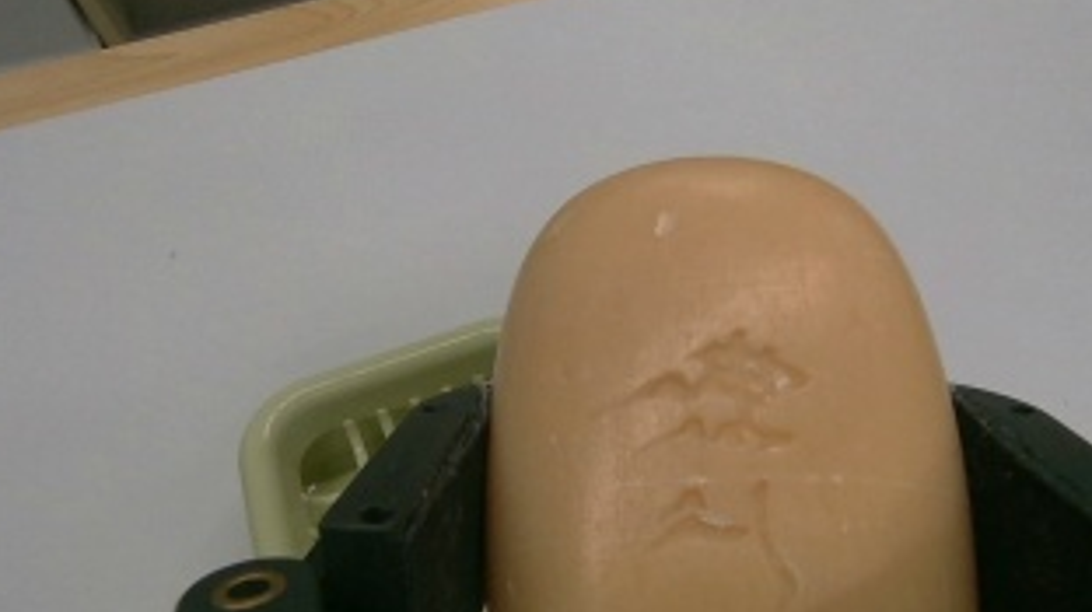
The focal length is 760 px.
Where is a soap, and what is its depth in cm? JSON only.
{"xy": [733, 585], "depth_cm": 7.1}
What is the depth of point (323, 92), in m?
0.290
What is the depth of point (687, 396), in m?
0.077
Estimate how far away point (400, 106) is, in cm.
28.7
